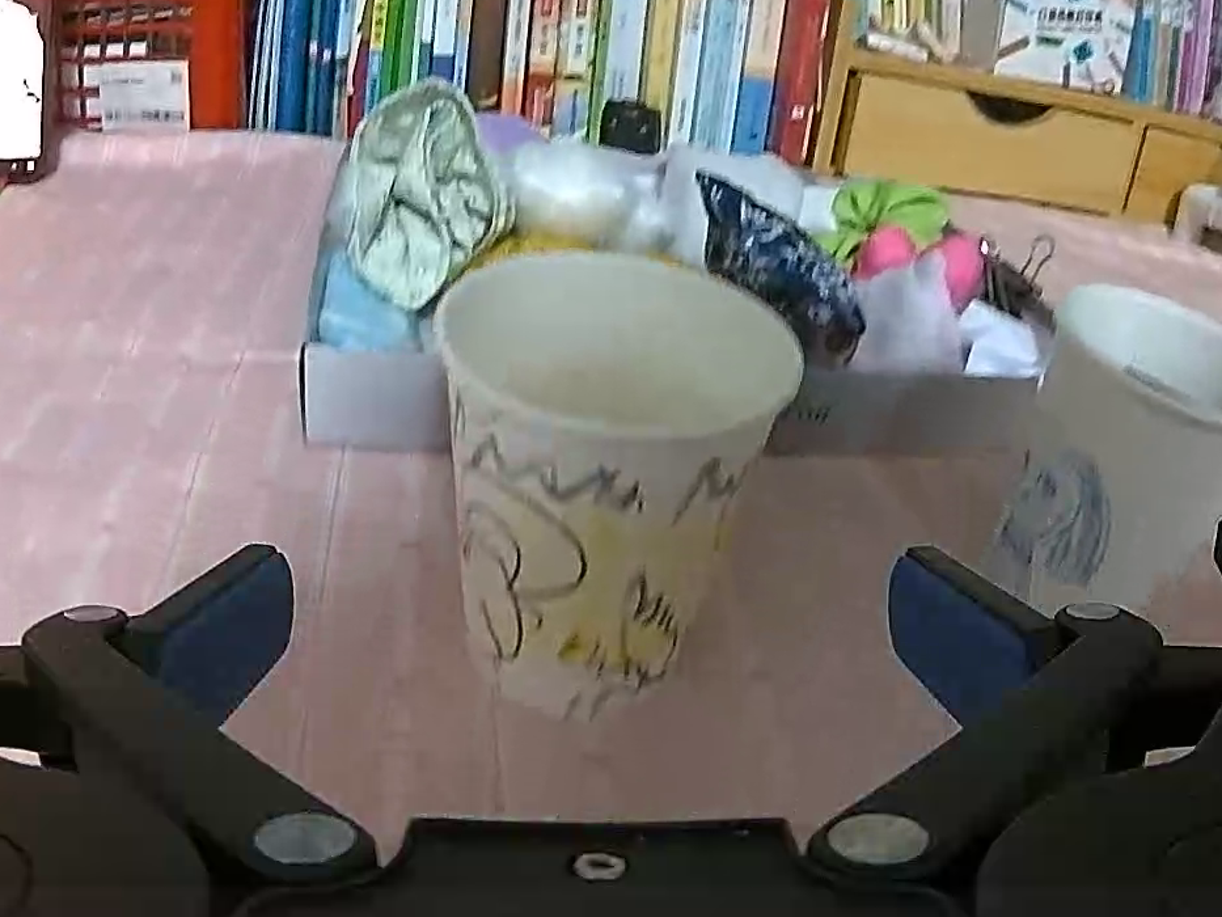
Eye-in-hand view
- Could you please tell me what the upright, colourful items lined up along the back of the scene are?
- A row of books
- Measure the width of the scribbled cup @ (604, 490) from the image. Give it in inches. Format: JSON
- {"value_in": 2.4}
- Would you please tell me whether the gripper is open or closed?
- The gripper is open.
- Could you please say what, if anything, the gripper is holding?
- The gripper isn't holding anything.
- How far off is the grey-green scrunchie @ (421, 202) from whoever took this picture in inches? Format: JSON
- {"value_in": 13.6}
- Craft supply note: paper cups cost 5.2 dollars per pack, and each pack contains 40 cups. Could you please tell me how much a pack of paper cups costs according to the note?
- A pack of paper cups costs 5.2 dollars.
